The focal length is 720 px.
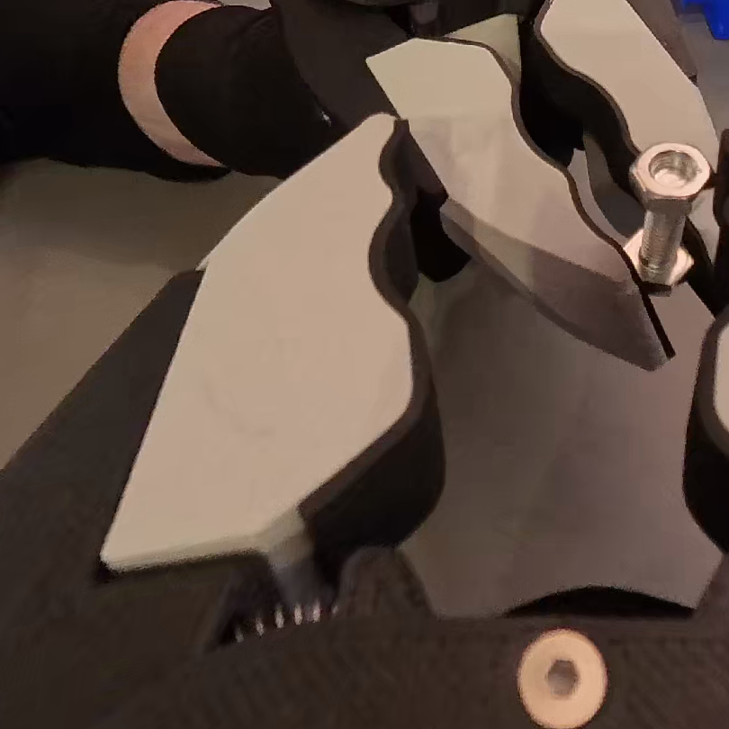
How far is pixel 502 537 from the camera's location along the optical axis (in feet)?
0.737

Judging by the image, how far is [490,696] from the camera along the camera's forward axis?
2.22 inches

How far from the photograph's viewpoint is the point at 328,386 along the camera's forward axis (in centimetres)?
8.3

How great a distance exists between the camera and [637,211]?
6.81 inches

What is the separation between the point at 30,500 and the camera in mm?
81

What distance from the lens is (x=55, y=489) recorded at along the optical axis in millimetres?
81

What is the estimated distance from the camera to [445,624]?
6.0 centimetres

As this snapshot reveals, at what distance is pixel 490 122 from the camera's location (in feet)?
0.495

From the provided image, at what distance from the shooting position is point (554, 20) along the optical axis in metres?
0.157
